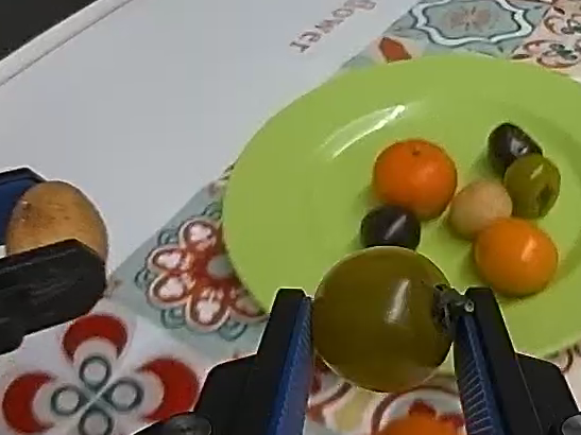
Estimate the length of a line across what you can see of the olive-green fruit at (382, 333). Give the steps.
Real size ~ 2.8 cm
Edge pixels: (382, 246), (382, 392)
Size in the image = 392 - 246 = 146 px
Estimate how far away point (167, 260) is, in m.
0.32
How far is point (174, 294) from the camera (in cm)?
29.8
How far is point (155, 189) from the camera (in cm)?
36.2
